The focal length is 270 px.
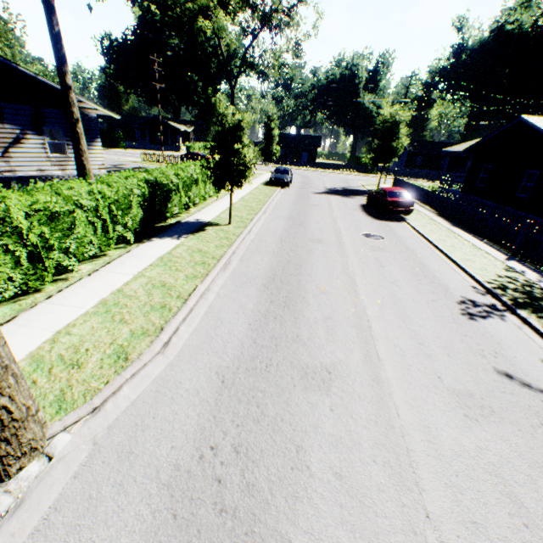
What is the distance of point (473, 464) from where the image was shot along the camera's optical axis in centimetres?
382

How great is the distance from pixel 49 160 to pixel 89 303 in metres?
15.0

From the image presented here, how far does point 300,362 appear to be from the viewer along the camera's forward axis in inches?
210

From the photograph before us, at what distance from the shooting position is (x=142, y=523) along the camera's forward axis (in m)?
2.95

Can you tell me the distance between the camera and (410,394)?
484 centimetres

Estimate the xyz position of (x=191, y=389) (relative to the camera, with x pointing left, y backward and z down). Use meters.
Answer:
(1.34, -4.55, 1.98)

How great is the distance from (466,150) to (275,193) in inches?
691

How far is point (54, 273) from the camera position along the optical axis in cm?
727

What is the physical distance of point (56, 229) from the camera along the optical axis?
688 cm

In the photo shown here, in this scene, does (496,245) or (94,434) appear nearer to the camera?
(94,434)

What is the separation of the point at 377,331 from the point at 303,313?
1818 millimetres

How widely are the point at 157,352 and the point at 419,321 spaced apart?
6.26 meters

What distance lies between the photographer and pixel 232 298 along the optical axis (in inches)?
287

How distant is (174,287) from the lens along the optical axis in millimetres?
7348

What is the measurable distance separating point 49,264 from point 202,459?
20.9 feet

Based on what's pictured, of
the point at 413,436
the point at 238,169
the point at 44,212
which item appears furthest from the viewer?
the point at 238,169

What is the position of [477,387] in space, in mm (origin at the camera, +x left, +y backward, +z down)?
(-3896, -5141, 2193)

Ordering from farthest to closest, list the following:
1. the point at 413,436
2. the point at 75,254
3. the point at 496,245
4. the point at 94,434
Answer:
the point at 496,245 > the point at 75,254 > the point at 413,436 > the point at 94,434

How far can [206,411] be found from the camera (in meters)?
4.20

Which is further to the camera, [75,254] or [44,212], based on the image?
[75,254]

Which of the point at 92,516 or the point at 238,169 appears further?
the point at 238,169

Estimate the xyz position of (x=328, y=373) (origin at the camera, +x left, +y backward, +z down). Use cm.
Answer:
(-108, -514, 194)

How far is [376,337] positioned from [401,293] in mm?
2741
